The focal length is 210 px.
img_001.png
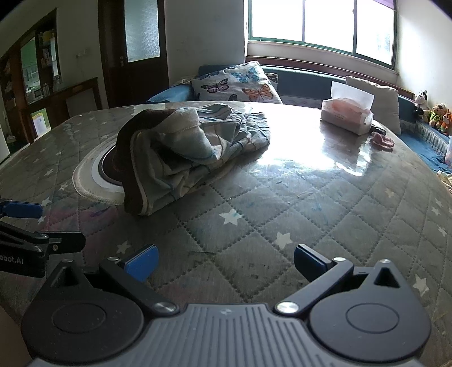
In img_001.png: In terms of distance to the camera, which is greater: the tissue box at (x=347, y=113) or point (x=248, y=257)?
the tissue box at (x=347, y=113)
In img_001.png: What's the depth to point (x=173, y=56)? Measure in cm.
174.0cm
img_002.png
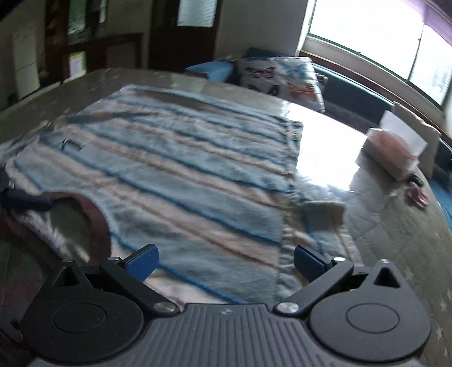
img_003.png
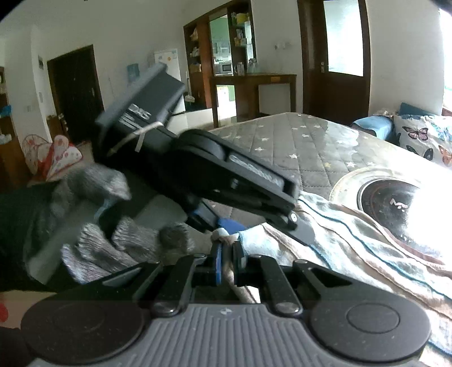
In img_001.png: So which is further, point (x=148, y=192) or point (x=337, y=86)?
point (x=337, y=86)
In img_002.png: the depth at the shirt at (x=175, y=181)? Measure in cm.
23.7cm
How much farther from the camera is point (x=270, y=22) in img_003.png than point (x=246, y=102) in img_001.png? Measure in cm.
142.8cm
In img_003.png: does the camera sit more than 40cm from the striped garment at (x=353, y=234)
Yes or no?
no
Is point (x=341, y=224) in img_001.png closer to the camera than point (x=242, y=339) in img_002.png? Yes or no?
no
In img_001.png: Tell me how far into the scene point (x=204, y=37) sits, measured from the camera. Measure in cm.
159.2cm
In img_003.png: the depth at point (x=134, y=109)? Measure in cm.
13.0cm
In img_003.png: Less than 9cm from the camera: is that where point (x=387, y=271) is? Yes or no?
no
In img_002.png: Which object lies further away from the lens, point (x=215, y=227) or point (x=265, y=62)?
point (x=265, y=62)
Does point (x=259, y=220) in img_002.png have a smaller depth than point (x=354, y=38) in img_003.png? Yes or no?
yes
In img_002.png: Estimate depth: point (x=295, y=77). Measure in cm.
132.5cm
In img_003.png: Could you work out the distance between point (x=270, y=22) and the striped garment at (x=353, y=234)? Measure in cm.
298.7cm
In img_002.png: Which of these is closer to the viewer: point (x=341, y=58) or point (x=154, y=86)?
point (x=154, y=86)
